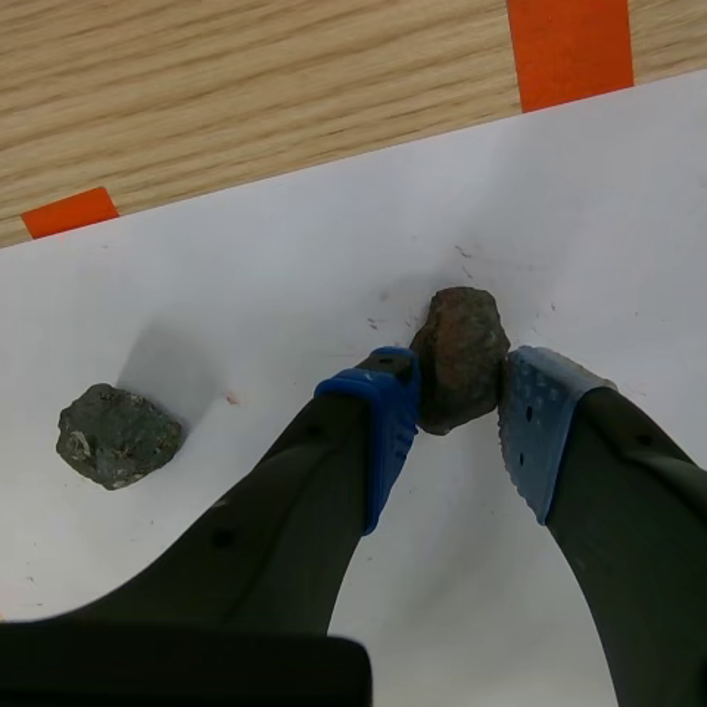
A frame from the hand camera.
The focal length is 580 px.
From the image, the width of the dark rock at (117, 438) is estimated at 23 mm.
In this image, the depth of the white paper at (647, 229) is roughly 115 mm.
